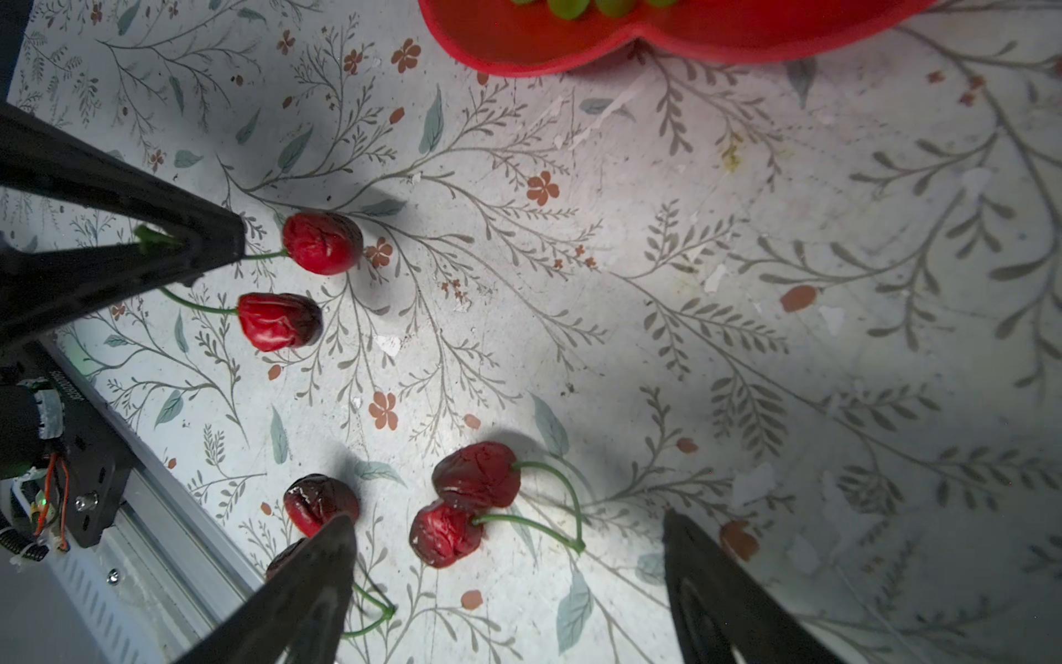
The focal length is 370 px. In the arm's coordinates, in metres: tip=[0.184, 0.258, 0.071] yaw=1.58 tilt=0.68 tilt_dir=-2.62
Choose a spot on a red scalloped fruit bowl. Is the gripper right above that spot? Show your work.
Red scalloped fruit bowl: at (510, 40)
Spot straight below the gripper: (559, 478)
Gap right in the picture: about -0.007 m
Gap up in the picture: about 0.148 m
Picture right, in the arm's axes = (cos(yaw), sin(yaw)) = (cos(1.58), sin(1.58)) = (-0.009, 1.000)
Picture up, in the arm's axes = (-sin(yaw), cos(yaw)) = (-1.000, -0.009)
Move = gap right * picture right + gap up * picture up = -0.007 * (-0.009, 1.000) + 0.148 * (-1.000, -0.009) = (-0.148, -0.008) m
New position = tip + move = (0.184, 0.258) + (-0.148, -0.008) = (0.036, 0.250) m
Length of the move = sqrt((-0.148)^2 + (-0.008)^2) = 0.148 m
Lined up (within 0.02 m)? 0.148 >= 0.02, so no
